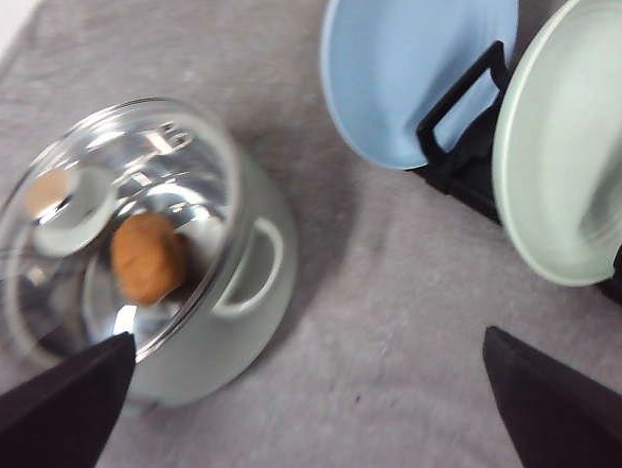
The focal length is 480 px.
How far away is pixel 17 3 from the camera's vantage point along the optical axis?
0.921 meters

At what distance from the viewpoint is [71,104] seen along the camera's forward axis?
2.294 ft

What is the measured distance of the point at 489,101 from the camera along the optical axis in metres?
0.440

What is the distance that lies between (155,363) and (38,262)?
188 mm

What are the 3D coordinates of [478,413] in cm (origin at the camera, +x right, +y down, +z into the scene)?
(12.4, 13.2, 35.8)

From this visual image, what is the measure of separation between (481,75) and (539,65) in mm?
155

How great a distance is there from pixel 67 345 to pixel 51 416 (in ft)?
1.171

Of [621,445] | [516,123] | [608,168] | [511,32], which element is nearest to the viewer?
[621,445]

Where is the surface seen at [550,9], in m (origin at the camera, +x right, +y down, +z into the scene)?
(0.244, -0.229, 0.487)

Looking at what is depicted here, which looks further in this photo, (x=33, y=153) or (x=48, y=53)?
(x=48, y=53)

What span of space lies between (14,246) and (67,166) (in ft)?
0.279

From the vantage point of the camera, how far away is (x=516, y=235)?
0.304 metres

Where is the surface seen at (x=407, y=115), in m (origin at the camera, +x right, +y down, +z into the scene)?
(0.086, -0.106, 0.427)

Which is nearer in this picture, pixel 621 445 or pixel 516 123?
pixel 621 445

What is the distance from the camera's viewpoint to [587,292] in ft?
1.224

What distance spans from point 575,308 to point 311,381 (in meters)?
0.219

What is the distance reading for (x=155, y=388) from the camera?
0.356 metres

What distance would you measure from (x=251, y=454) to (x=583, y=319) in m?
0.284

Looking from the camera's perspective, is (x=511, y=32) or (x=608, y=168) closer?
(x=608, y=168)

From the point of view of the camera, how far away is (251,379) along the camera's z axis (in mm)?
432

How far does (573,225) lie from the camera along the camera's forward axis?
35.4cm

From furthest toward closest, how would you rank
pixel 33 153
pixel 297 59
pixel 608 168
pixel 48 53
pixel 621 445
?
pixel 48 53, pixel 33 153, pixel 297 59, pixel 608 168, pixel 621 445

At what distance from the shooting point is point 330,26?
343 millimetres
